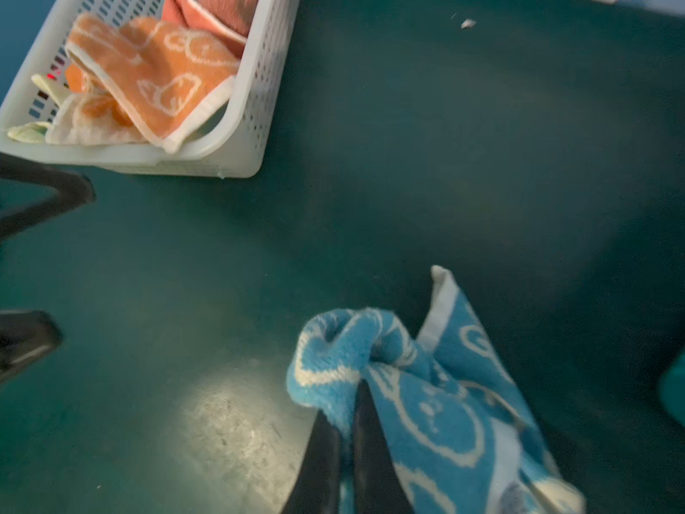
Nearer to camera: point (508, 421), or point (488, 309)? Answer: Point (508, 421)
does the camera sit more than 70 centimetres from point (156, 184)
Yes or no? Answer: No
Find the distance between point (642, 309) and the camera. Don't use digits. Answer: Twenty-two centimetres
